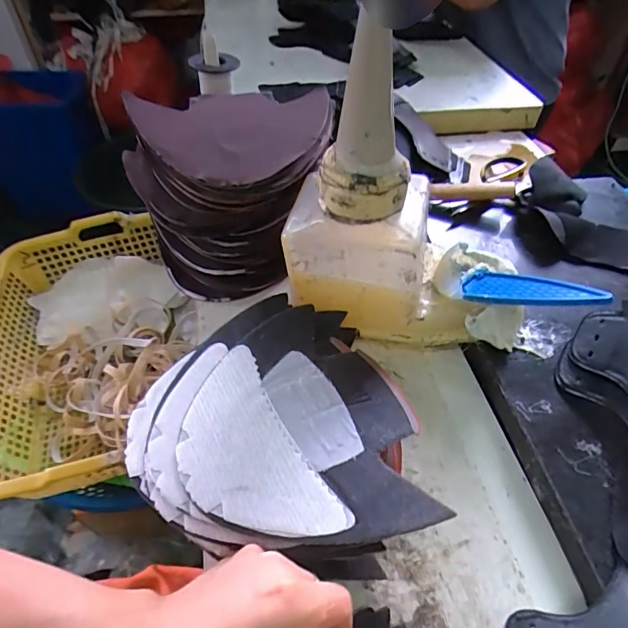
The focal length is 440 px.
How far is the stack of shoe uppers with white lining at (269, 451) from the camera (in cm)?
32.4
